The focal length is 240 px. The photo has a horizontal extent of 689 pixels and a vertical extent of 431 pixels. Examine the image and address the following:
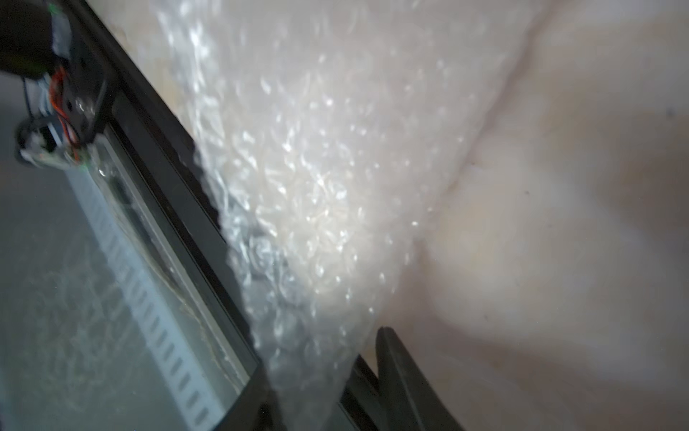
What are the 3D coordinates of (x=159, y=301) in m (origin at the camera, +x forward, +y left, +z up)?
(0.181, 0.133, -0.065)

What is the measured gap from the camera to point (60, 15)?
0.703 feet

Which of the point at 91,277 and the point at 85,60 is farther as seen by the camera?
the point at 91,277

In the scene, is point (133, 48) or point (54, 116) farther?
point (54, 116)

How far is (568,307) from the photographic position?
0.081 m

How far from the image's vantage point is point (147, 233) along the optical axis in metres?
0.189

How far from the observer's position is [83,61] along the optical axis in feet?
0.686

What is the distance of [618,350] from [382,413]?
0.087 m

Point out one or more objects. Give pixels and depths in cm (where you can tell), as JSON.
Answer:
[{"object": "wrap", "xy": [317, 223]}, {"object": "black rail", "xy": [178, 194], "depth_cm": 17.3}]

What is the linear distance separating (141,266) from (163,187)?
2.54 inches

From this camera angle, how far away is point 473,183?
0.092m

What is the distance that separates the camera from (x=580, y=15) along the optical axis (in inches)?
3.11

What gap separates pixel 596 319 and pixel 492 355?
33 mm

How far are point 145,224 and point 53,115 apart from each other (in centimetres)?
16.0

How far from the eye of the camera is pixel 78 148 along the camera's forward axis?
21.6 cm

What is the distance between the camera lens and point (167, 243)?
7.00 inches

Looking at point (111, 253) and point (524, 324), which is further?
point (111, 253)

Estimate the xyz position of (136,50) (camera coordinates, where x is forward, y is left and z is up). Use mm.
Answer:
(198, 164, 121)
